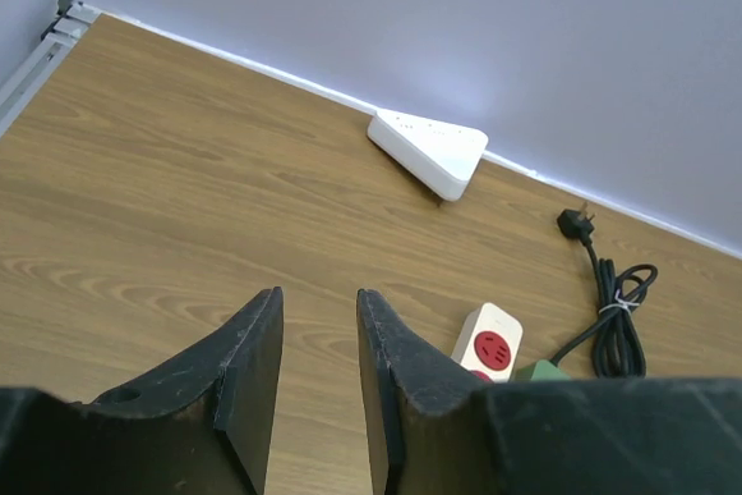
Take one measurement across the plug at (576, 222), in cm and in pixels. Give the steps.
Real size ≈ 4.2 cm
Endpoints: (572, 208), (581, 241)
Size in the image = √((581 − 572)² + (241 − 208)²) = 34 px
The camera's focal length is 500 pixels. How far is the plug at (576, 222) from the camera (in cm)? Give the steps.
Distance = focal length × real size ÷ size in the image = 500 × 4.2 ÷ 34 = 61.8 cm
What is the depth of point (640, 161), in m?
0.64
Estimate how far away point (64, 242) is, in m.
0.39
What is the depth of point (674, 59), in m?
0.53
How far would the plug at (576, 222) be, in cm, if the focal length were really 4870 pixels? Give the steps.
Distance = focal length × real size ÷ size in the image = 4870 × 4.2 ÷ 34 = 601.6 cm
